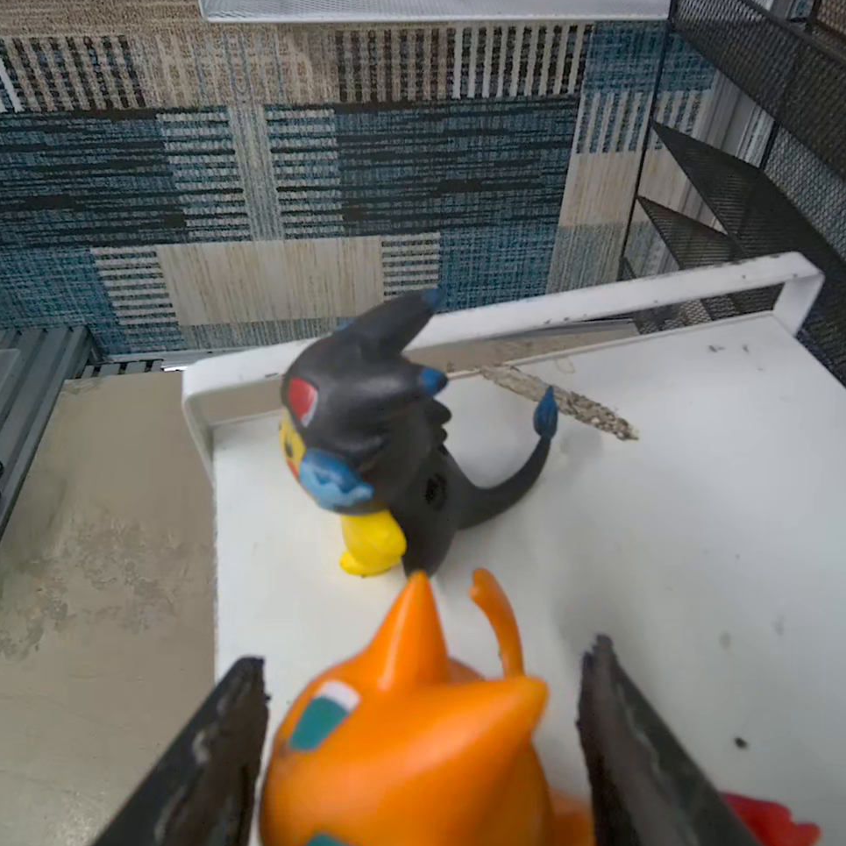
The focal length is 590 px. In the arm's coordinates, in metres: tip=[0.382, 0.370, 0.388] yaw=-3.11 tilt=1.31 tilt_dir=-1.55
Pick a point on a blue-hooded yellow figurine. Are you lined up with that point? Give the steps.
Blue-hooded yellow figurine: at (366, 419)
Going straight down, the gripper lands at: (417, 697)
Gap right in the image ≈ -0.010 m
Gap up in the image ≈ 0.037 m
Image right, in the arm's axes = (cos(yaw), sin(yaw)) = (cos(-3.11), sin(-3.11)) = (-1.000, -0.032)
Image up, in the arm's axes = (-sin(yaw), cos(yaw)) = (0.032, -1.000)
Move = gap right × image right + gap up × image up = -0.010 × (-1.000, -0.032) + 0.037 × (0.032, -1.000) = (0.011, -0.037) m
New position = tip + move = (0.382, 0.370) + (0.011, -0.037) = (0.393, 0.333) m
Length of the move = √(0.011² + (-0.037)²) = 0.039 m
Lined up (within 0.02 m)? 0.039 ≥ 0.02, so no
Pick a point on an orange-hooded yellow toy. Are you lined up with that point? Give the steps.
Orange-hooded yellow toy: at (412, 799)
Going straight down, the gripper lands at: (417, 697)
Gap right in the image ≈ -0.002 m
Gap up in the image ≈ -0.019 m
Image right, in the arm's axes = (cos(yaw), sin(yaw)) = (cos(-3.11), sin(-3.11)) = (-1.000, -0.032)
Image up, in the arm's axes = (-sin(yaw), cos(yaw)) = (0.032, -1.000)
Move = gap right × image right + gap up × image up = -0.002 × (-1.000, -0.032) + (-0.019) × (0.032, -1.000) = (0.001, 0.019) m
New position = tip + move = (0.382, 0.370) + (0.001, 0.019) = (0.383, 0.389) m
Length of the move = √(0.001² + 0.019²) = 0.019 m
Lined up (within 0.02 m)? 0.019 < 0.02, so yes
